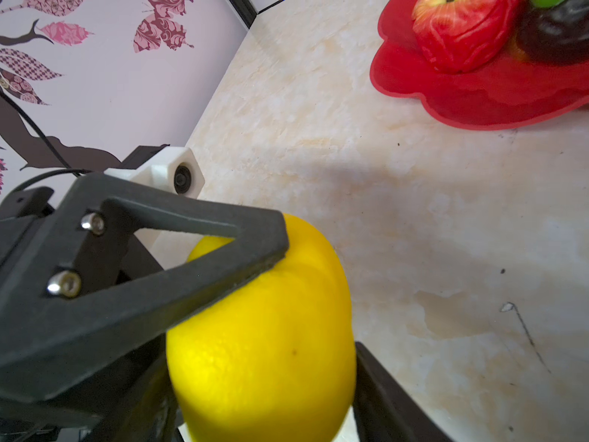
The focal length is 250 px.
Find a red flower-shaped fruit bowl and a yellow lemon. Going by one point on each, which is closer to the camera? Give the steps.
Red flower-shaped fruit bowl: at (513, 94), depth: about 19.8 cm
Yellow lemon: at (261, 356), depth: about 6.6 cm
Comparison: 6.6 < 19.8
Answer: yellow lemon
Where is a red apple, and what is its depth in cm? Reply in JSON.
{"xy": [463, 30], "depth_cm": 19.0}
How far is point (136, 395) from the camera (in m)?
0.064
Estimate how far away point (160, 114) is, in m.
0.598
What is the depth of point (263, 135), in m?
0.402
